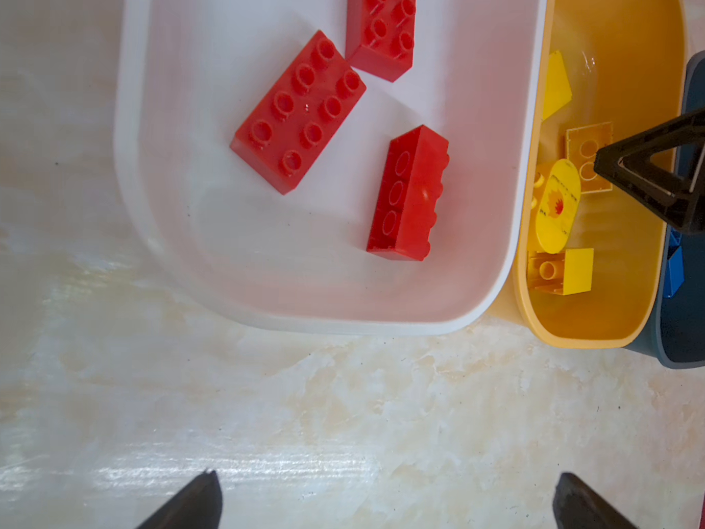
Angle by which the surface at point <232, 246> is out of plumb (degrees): 83
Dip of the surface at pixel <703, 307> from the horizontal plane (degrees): 88
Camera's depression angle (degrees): 65
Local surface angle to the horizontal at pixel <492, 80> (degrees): 86
